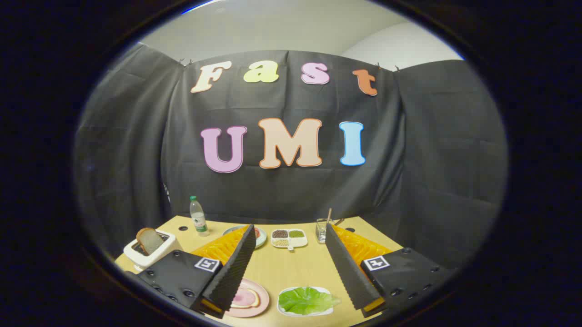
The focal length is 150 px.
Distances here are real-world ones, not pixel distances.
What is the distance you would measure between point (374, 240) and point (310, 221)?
0.43 metres

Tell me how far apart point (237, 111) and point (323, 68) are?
67.0 cm

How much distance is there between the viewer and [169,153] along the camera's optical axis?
77.5cm

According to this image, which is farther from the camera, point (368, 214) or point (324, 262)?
point (368, 214)

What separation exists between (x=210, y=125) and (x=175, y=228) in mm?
727

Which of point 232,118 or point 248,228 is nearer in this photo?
point 248,228

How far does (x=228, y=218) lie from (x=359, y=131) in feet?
3.45

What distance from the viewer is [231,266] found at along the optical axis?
67mm

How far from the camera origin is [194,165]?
2.625 ft

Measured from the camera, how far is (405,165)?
0.84 m

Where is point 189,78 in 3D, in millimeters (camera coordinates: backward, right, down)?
(-721, -826, -822)

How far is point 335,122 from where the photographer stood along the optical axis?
2.716 ft

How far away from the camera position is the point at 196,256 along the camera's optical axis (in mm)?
63

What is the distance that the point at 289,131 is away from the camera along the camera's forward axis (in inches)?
32.12

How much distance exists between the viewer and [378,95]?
32.13 inches

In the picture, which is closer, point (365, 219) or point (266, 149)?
point (266, 149)

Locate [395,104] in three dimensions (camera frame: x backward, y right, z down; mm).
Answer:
(-780, 717, -531)
